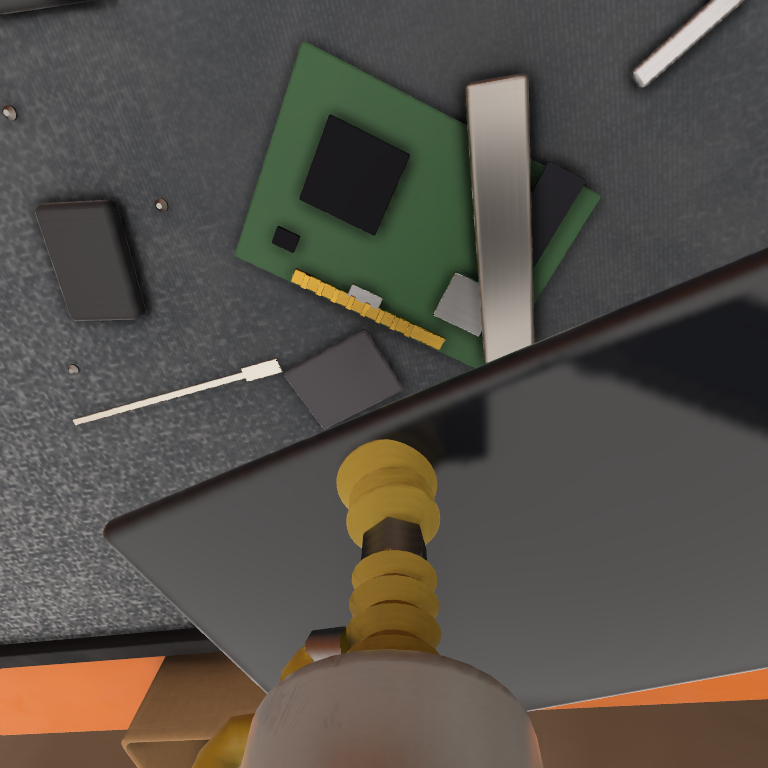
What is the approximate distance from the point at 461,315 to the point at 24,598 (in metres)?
0.437

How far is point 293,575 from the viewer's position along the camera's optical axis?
5.67 inches

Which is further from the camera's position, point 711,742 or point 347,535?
point 711,742

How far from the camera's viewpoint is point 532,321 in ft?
0.927

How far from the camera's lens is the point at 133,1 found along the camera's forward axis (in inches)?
9.57

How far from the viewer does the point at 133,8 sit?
24.4 cm

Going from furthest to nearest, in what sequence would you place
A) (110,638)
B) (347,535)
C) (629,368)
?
1. (110,638)
2. (347,535)
3. (629,368)

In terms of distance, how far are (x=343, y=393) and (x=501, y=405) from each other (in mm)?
216

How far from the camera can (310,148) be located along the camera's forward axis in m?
0.261

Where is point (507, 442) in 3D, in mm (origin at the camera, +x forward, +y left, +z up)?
(114, -27, -13)

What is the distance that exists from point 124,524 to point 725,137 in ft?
0.963

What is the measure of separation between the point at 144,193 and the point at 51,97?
0.060m

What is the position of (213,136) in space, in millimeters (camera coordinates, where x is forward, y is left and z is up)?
(266, 86, 125)

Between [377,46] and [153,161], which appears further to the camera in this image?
[153,161]

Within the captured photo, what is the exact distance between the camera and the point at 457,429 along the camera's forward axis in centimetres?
11.4

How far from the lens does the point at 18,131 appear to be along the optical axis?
27.4cm

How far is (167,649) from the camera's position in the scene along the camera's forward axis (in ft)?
1.416

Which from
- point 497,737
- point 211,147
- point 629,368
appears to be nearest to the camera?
point 497,737

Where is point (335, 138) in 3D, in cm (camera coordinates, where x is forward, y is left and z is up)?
(25.4, 2.3, 11.9)

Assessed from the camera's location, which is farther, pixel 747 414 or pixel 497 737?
pixel 747 414

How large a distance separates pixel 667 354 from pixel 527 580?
0.225 feet

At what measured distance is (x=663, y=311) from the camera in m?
0.097

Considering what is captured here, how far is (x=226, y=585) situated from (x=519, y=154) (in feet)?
0.713
